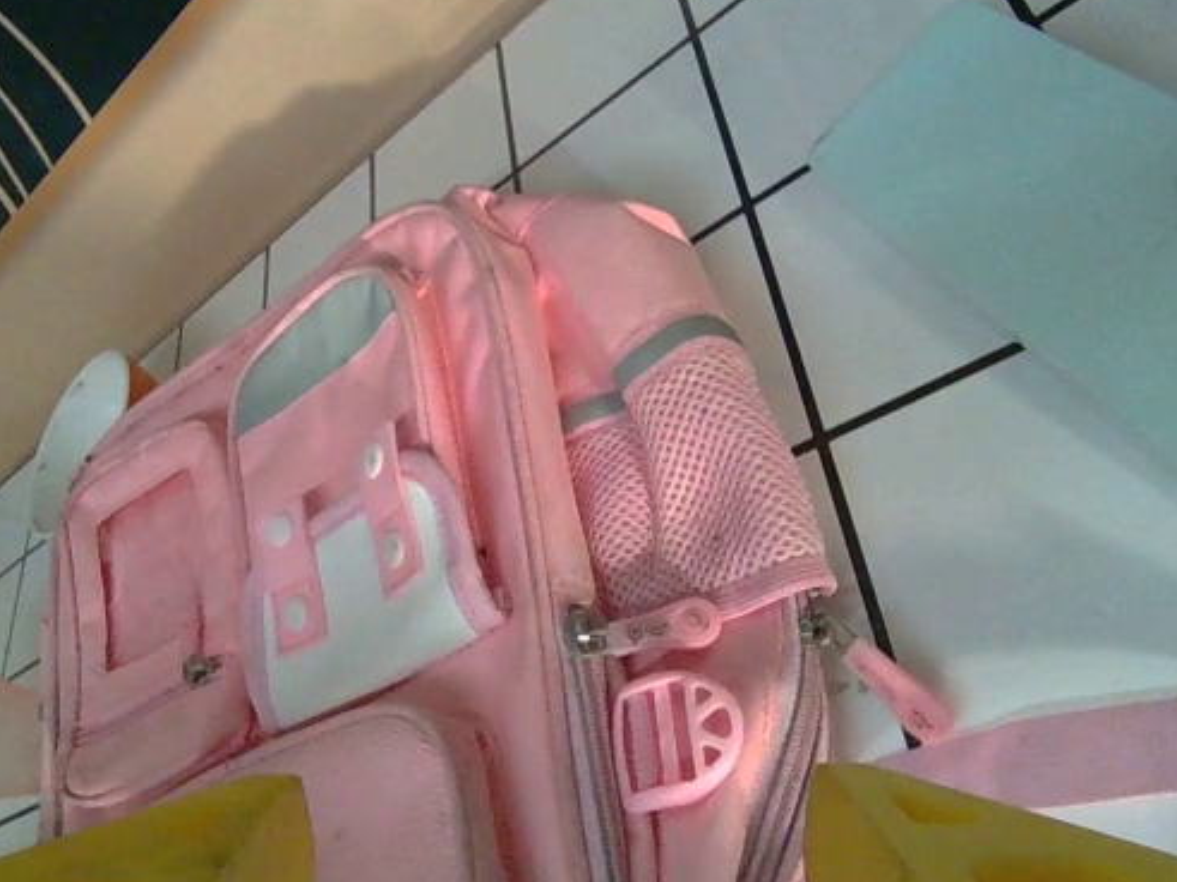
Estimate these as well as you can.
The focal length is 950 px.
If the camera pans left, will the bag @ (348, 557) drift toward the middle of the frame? yes
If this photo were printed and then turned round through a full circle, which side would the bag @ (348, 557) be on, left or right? left
